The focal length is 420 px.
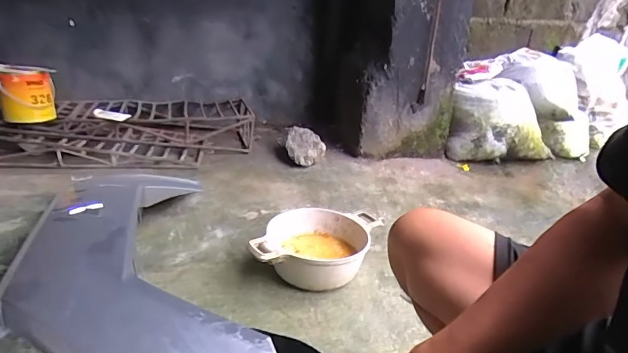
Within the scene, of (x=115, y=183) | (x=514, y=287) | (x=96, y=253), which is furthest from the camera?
(x=115, y=183)

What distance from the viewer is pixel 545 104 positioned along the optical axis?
1976 millimetres

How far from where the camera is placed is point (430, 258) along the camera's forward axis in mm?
564

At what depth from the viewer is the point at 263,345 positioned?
19.47 inches

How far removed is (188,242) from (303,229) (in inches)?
12.24

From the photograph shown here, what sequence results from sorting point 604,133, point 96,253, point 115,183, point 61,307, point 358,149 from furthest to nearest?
point 604,133
point 358,149
point 115,183
point 96,253
point 61,307

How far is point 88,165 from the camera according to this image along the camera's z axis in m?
1.53

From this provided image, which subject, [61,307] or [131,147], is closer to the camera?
[61,307]

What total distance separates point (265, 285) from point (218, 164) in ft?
2.62

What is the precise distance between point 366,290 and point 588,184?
1317mm

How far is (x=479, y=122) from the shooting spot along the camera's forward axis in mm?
1862

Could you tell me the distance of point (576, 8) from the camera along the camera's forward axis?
7.728ft

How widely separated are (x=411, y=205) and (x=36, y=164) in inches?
53.14

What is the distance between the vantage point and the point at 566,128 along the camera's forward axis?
212.0 centimetres

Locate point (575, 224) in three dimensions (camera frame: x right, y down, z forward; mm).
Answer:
(238, 44, 381)

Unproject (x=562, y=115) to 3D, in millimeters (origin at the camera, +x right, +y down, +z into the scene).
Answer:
(1155, -281, 1968)

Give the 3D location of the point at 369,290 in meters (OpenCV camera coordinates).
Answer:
(0.134, 0.277, 1.020)

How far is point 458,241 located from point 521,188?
4.319 feet

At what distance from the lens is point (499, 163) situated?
1.88 m

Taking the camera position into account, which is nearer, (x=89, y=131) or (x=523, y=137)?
(x=89, y=131)

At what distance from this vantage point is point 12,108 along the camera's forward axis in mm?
1477

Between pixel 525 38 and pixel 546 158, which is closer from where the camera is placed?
pixel 546 158

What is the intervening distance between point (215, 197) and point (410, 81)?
91.5 centimetres
